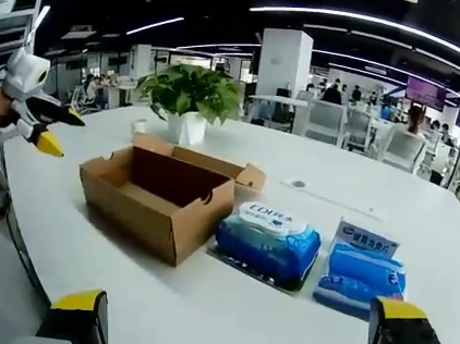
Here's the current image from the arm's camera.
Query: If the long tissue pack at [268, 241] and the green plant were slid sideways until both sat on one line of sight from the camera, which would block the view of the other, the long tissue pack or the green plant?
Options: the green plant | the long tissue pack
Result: the long tissue pack
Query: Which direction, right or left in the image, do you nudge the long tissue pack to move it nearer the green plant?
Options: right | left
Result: left
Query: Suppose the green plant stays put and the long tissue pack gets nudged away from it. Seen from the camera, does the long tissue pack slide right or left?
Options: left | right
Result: right
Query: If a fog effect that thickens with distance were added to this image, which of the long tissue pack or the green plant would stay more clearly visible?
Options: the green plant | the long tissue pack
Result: the long tissue pack
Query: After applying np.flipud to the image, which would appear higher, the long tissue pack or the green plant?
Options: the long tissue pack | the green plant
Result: the long tissue pack
